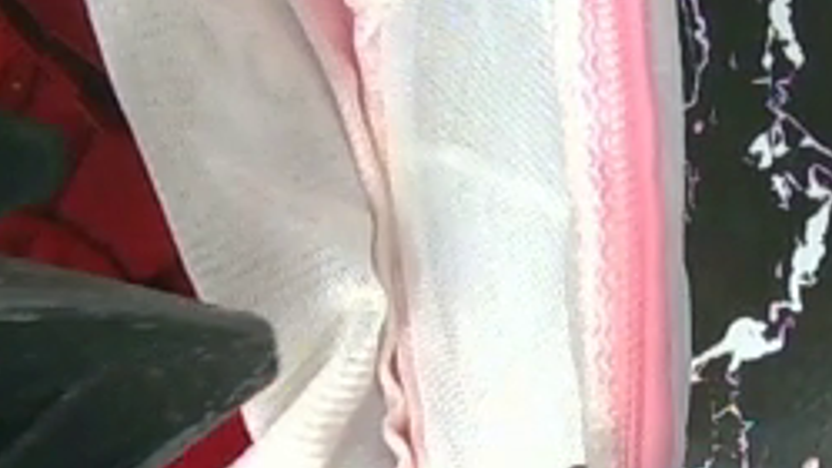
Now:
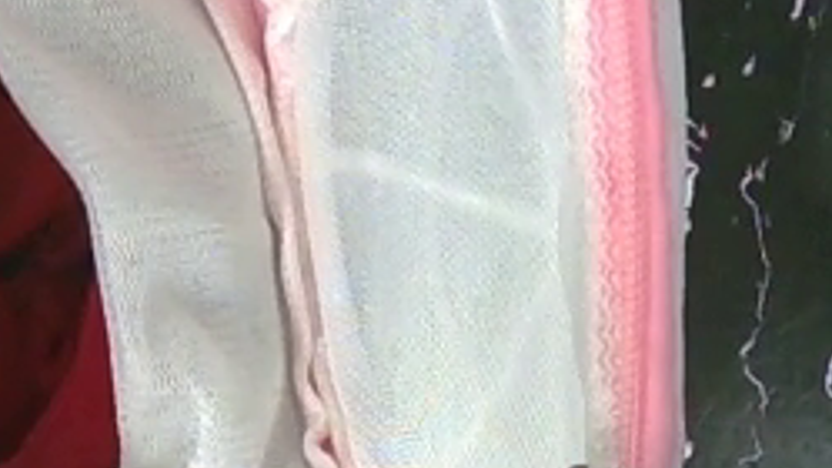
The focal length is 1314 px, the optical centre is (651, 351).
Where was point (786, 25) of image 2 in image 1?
out of view
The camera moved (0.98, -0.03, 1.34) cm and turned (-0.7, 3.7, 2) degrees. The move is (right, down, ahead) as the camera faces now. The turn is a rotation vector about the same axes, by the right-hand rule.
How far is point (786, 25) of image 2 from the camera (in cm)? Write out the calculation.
Match in image 1: out of view, so can't triangulate
Depth by eye ~ 25.0 cm
